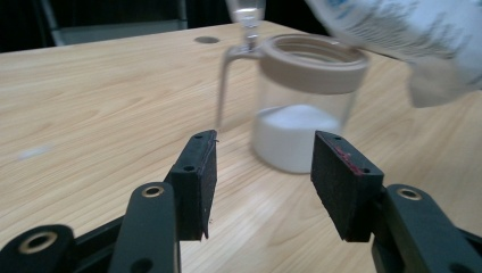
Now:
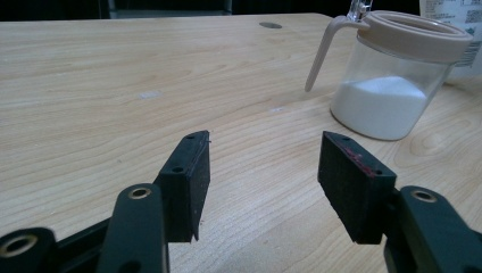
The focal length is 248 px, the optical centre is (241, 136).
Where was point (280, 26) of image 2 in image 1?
[217, 40]
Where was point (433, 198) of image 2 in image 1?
on the gripper
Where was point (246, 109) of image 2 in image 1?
[151, 155]
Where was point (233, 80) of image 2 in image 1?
[146, 116]
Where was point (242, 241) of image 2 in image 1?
out of view
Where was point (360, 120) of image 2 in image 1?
[275, 155]
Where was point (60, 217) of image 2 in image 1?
out of view
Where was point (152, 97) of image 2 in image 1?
[38, 154]
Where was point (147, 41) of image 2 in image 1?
[54, 77]
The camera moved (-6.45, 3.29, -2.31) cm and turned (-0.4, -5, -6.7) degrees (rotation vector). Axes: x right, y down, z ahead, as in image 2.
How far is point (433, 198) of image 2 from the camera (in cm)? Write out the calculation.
Same point in image 1: it moves with the camera, so can't triangulate
Depth by eye: about 6.4 cm
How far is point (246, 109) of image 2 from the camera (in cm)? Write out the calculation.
Same point in image 1: (151, 155)
Lens distortion: small
With the camera's turn undone = (151, 155) rotated by (0.4, 5, 6.7) degrees = (173, 144)
Parallax in x = 173 - 246 = -73 px
Pixels from centre = 173 - 241 = -68 px
Depth = (focal length * move right - pixels from centre * move ahead) / parallax = (248 * (-6.45) - (-68) * (-2.31)) / (-73) = (-1599.6 - 157.08) / (-73) = -1756.68 / (-73) = 24.1 cm
